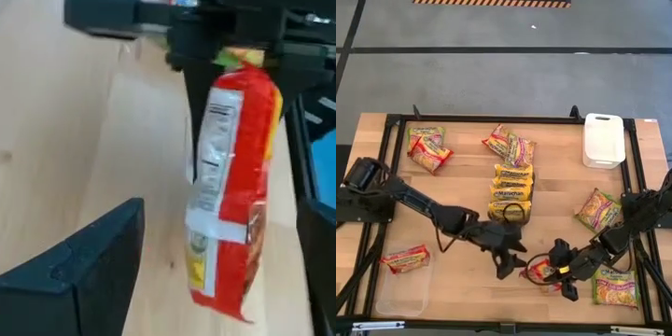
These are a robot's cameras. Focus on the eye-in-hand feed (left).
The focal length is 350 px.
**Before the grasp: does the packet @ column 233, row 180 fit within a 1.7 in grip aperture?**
Yep

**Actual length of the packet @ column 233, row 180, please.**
4.3 in

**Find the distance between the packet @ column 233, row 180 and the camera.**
5.6 in

